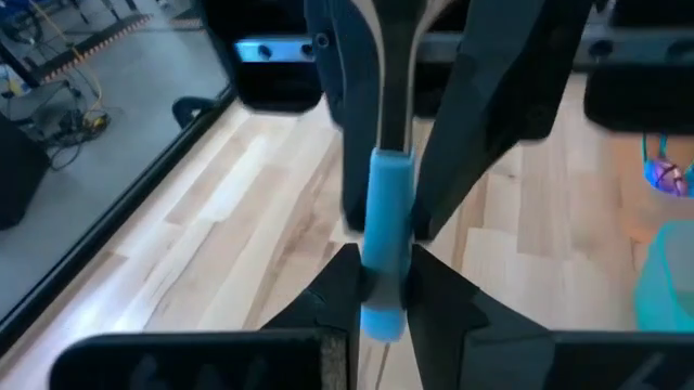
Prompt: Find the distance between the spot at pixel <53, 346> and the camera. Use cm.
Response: Maybe 33.8 cm.

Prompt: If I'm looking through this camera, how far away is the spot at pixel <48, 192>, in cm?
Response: It's about 202.6 cm away.

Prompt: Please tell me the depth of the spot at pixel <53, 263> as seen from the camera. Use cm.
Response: The camera is 38.9 cm from the spot at pixel <53, 263>.

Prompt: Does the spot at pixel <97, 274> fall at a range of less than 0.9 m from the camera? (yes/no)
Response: Yes

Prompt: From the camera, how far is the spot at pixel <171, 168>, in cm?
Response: Around 49.1 cm.

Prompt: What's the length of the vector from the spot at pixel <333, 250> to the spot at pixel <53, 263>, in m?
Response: approx 0.319 m

